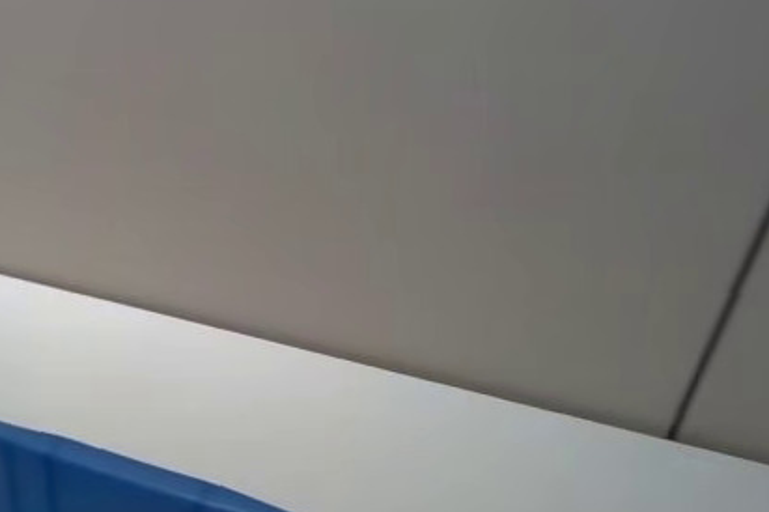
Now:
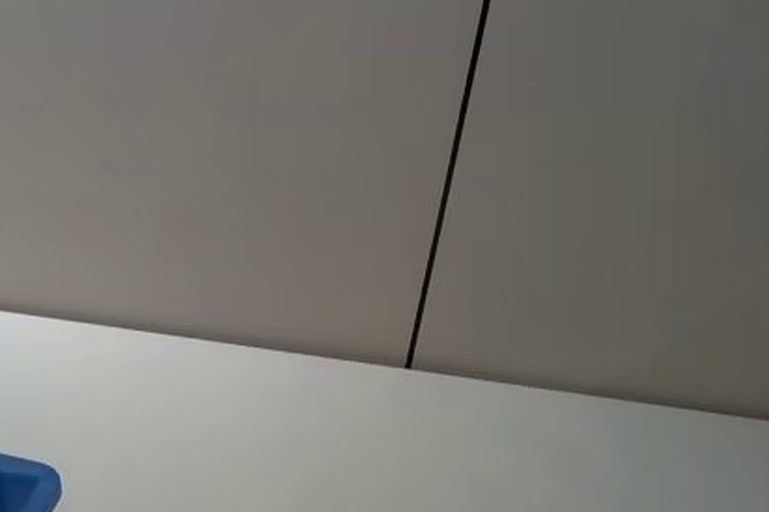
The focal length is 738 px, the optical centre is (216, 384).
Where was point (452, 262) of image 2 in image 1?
[757, 325]
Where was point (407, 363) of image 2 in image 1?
[671, 433]
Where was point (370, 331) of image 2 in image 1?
[636, 398]
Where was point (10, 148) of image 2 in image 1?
[257, 165]
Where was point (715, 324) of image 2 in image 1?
out of view
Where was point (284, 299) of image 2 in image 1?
[536, 348]
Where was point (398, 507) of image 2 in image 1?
out of view
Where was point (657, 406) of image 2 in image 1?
out of view
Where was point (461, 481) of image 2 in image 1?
out of view
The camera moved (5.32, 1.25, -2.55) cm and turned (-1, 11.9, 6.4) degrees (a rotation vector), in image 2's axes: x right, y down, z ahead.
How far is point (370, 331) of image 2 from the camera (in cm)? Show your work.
In image 1: (636, 398)
Lens distortion: small
With the camera's turn undone = (636, 398) rotated by (1, -11.9, -6.4) degrees = (451, 350)
Parallax in x = 451 - 370 = 81 px
Pixels from centre = 451 - 216 = 235 px
Depth = (focal length × move right - pixels from centre × move ahead) / parallax = (738 × 5.32 - 235 × (-2.55)) / 81 = (3926.16 - (-599.25)) / 81 = 4525.41 / 81 = 55.9 cm
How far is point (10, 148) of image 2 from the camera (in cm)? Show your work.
In image 1: (257, 165)
Lens distortion: small
With the camera's turn undone = (257, 165) rotated by (1, -11.9, -6.4) degrees = (77, 153)
Parallax in x = 77 - 10 = 67 px
Pixels from centre = 77 - 216 = -139 px
Depth = (focal length × move right - pixels from centre × move ahead) / parallax = (738 × 5.32 - (-139) × (-2.55)) / 67 = (3926.16 - 354.45) / 67 = 3571.71 / 67 = 53.3 cm
